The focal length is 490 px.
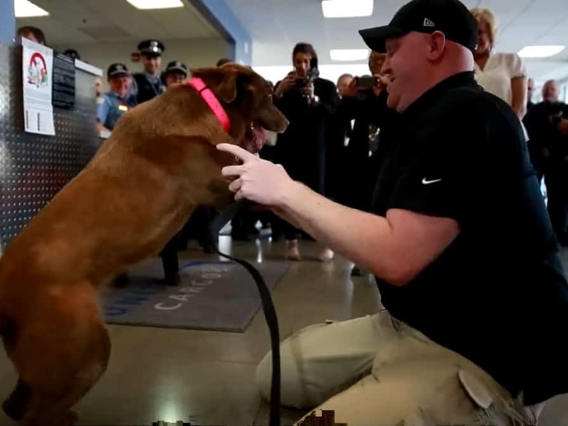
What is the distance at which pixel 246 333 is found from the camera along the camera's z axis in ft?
8.19

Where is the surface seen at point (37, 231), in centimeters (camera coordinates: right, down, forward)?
(-64, 5, 125)

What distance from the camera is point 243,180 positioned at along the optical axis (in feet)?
3.74

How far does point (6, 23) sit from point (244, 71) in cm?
177

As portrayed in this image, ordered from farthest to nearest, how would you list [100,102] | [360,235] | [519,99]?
[100,102] > [519,99] > [360,235]

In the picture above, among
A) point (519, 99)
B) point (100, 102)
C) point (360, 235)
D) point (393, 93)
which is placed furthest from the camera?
point (100, 102)

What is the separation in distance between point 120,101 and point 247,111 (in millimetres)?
3298

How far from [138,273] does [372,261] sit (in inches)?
120

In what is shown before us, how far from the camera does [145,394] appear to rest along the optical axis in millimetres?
1798

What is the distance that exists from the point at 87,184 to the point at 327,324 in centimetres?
103

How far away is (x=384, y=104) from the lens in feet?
11.7

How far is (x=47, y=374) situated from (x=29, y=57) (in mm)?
2172

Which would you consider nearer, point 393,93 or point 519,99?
point 393,93

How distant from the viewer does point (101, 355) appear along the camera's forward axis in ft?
4.18

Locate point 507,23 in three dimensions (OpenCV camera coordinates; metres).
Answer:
(3.93, -3.34, 8.92)

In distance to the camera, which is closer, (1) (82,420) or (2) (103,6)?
(1) (82,420)

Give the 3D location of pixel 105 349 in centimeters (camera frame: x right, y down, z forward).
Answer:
(-47, 36, 128)

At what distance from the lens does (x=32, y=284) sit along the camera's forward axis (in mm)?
1170

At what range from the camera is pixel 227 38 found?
9.22m

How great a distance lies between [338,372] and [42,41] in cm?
389

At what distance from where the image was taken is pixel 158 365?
2.07m

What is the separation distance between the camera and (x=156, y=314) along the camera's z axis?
2764 millimetres

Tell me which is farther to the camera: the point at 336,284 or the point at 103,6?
the point at 103,6
